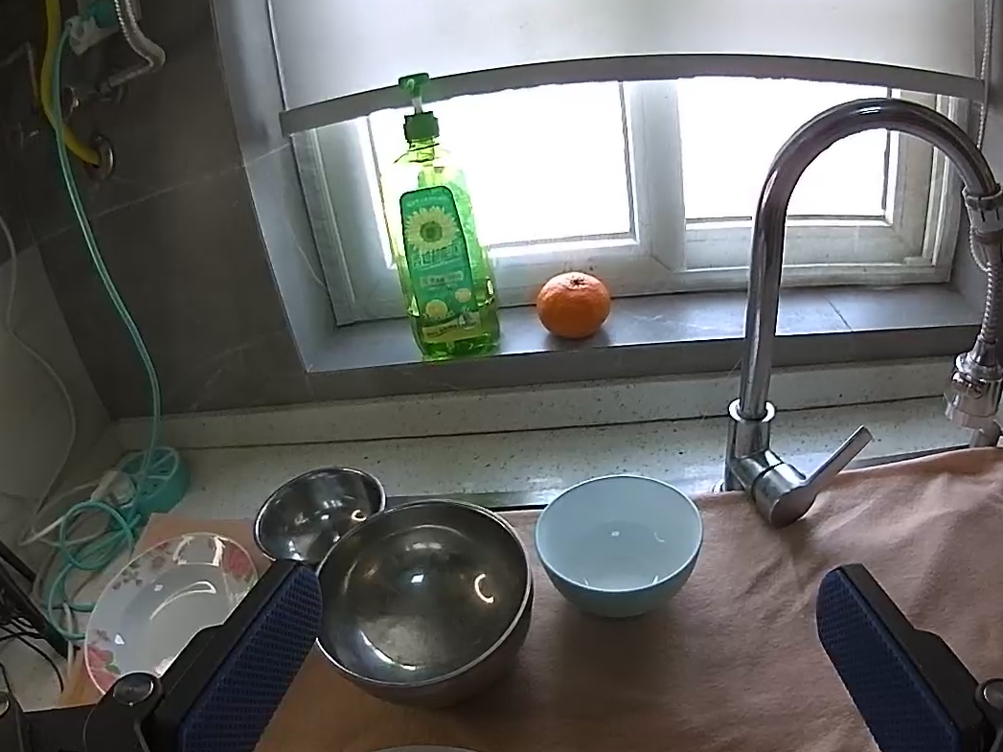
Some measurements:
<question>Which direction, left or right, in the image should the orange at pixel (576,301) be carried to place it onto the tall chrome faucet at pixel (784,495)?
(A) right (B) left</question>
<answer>A</answer>
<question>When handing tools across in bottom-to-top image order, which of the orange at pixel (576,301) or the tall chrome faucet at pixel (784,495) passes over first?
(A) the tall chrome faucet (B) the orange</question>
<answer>A</answer>
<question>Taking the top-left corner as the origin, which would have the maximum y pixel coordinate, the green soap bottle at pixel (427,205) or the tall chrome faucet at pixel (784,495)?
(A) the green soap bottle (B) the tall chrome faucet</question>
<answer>B</answer>
